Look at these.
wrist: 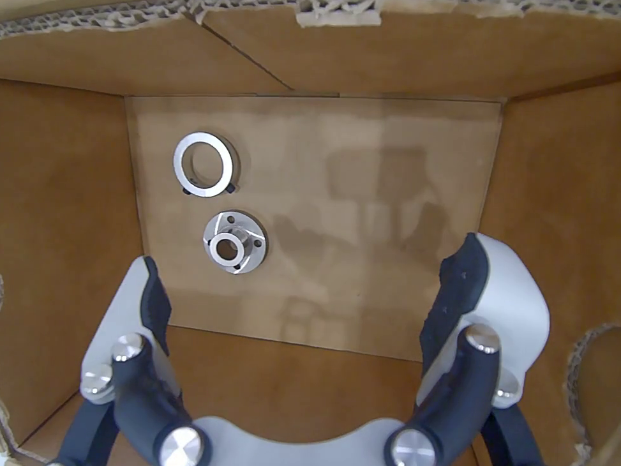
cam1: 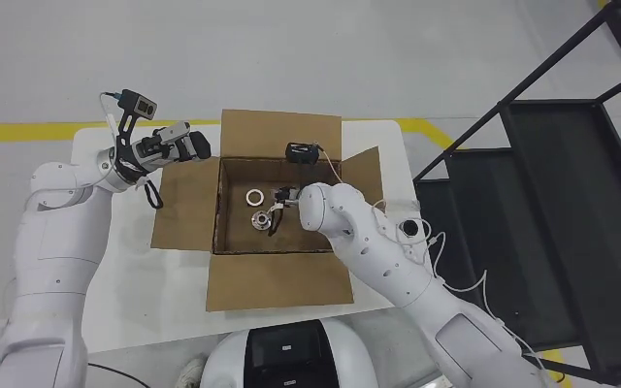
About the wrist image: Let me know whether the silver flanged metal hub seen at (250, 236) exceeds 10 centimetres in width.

no

